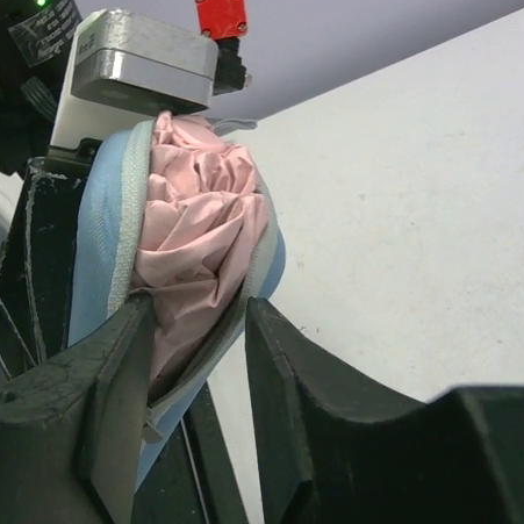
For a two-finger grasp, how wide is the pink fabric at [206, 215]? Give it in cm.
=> Just about 3.1 cm.
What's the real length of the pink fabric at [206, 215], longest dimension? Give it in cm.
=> Looks like 7.3 cm.
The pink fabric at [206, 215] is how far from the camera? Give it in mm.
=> It's 139 mm away.
